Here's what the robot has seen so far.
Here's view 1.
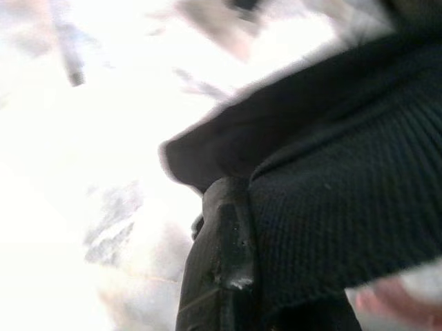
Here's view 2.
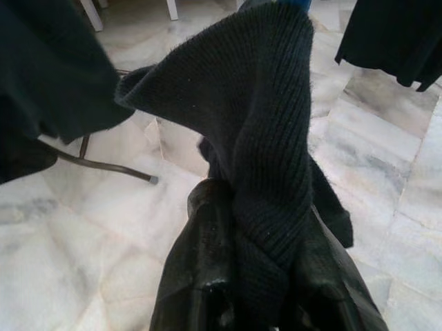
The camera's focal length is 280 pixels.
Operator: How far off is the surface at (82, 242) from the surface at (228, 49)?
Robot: about 90.7 cm
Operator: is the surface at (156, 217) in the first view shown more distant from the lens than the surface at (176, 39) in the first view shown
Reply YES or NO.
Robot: NO
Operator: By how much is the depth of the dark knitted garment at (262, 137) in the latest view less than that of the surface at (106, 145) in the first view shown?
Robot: 68.7 cm
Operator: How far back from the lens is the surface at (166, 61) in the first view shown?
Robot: about 87.5 cm
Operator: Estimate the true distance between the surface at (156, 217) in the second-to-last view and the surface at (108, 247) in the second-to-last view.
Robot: about 13.1 cm
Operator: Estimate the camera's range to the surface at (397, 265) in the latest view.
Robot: about 73.2 cm
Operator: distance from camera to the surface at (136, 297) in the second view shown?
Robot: about 73.7 cm
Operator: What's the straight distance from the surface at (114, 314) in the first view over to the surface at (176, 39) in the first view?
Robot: about 81.1 cm
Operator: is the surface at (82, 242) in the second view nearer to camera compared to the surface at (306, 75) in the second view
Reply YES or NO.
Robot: NO
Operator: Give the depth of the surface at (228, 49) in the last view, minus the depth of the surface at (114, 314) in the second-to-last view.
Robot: -55.8 cm
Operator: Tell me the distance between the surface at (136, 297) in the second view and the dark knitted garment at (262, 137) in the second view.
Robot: about 80.1 cm
